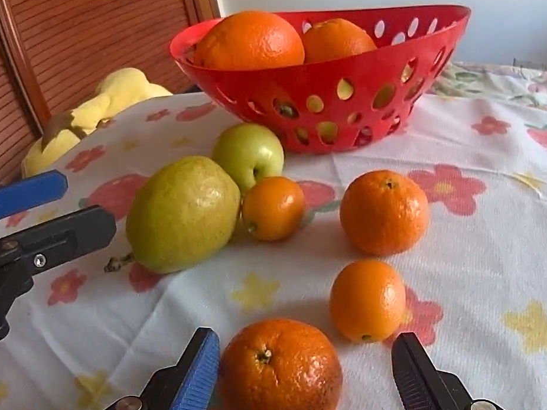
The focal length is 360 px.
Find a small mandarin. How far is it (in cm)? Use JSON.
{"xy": [272, 208], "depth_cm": 19.6}
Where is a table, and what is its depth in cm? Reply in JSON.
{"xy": [522, 228], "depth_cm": 19.2}
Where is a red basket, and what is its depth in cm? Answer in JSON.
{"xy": [315, 87], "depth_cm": 19.7}
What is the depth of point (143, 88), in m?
0.670
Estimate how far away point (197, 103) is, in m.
0.418
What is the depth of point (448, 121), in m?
0.296
